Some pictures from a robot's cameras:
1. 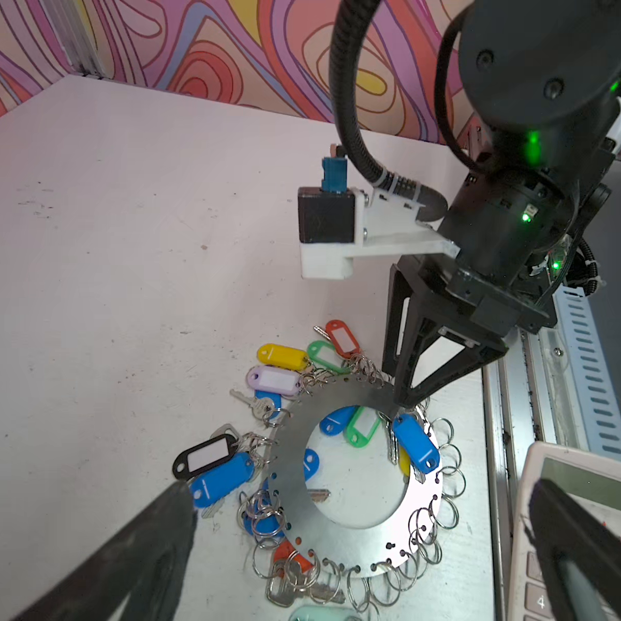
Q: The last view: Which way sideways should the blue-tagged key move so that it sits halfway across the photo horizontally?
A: left
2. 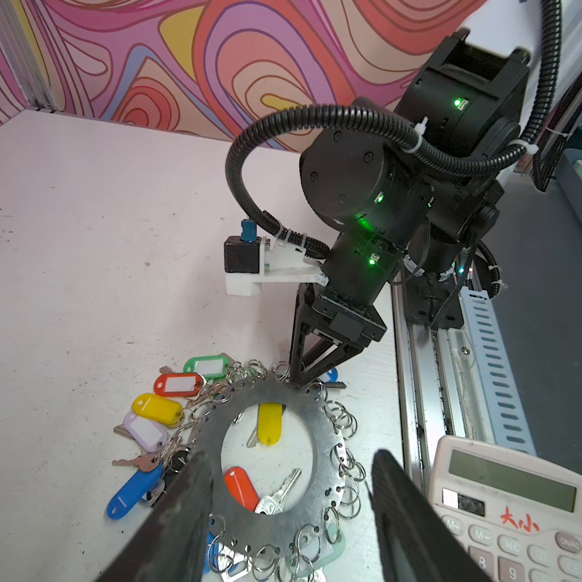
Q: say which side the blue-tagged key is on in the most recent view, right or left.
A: left
